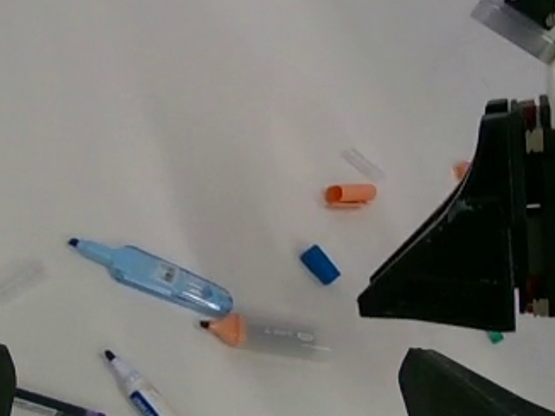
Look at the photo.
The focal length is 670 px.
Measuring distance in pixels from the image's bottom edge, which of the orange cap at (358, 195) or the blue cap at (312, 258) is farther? The orange cap
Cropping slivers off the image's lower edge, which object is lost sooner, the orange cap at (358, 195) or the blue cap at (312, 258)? The blue cap
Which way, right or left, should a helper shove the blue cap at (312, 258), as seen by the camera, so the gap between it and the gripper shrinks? Left
